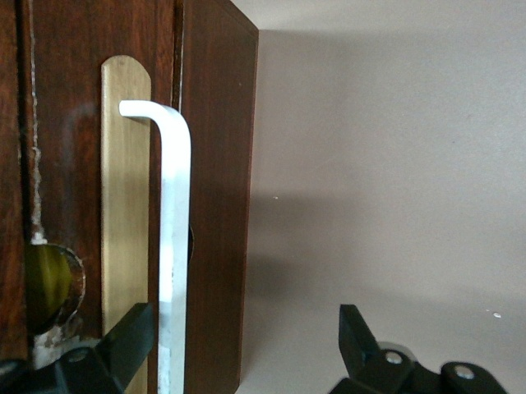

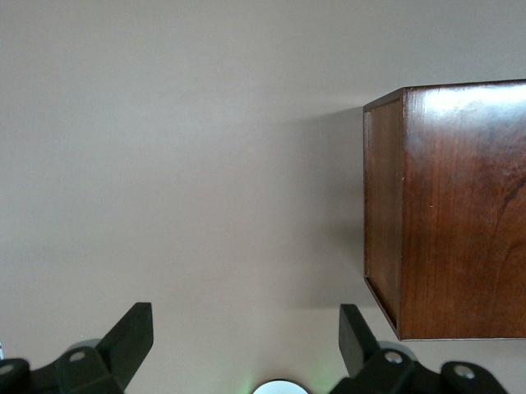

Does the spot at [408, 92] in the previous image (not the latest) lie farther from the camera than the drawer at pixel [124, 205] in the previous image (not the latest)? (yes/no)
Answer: yes
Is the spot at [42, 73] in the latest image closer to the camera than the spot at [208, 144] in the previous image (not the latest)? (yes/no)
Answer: no
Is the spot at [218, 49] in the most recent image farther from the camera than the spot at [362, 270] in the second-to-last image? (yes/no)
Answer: yes
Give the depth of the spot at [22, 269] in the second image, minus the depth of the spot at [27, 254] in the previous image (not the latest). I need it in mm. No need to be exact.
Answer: 579 mm
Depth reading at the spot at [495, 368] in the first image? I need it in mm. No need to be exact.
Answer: 235 mm
